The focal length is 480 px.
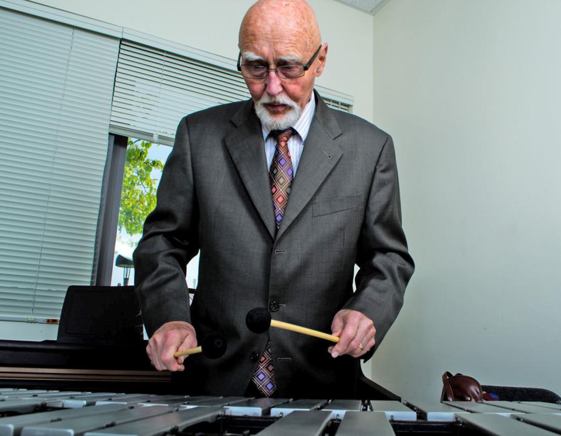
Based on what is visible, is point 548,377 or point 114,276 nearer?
point 548,377

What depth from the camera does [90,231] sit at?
2510 mm

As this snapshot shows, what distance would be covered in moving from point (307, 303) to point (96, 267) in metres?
1.70

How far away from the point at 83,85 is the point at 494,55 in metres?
2.08

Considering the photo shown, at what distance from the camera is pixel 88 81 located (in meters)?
2.58

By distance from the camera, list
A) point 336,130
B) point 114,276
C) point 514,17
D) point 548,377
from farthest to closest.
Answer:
point 114,276 → point 514,17 → point 548,377 → point 336,130

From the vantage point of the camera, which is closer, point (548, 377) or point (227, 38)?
point (548, 377)

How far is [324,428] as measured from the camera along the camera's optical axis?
648 millimetres

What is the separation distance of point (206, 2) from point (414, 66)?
1319 millimetres

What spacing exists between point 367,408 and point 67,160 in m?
2.17

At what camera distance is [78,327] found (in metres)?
1.96

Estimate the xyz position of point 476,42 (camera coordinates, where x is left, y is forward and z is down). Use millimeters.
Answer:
(-977, 2387, -878)

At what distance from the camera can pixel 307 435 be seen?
0.54 m

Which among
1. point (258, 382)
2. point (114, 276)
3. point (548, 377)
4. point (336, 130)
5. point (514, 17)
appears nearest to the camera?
point (258, 382)

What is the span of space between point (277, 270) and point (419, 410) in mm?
504

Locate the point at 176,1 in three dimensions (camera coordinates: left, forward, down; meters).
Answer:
(0.61, 2.82, -1.28)

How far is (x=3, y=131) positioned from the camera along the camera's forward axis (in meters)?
2.38

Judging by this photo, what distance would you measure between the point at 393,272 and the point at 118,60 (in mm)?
2110

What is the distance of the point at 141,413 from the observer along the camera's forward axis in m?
0.70

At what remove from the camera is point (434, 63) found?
2.68m

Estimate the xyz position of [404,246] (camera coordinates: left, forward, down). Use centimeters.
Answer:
(-35, 134, 8)

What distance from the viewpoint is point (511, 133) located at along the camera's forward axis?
6.89 ft

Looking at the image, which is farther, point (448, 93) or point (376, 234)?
point (448, 93)
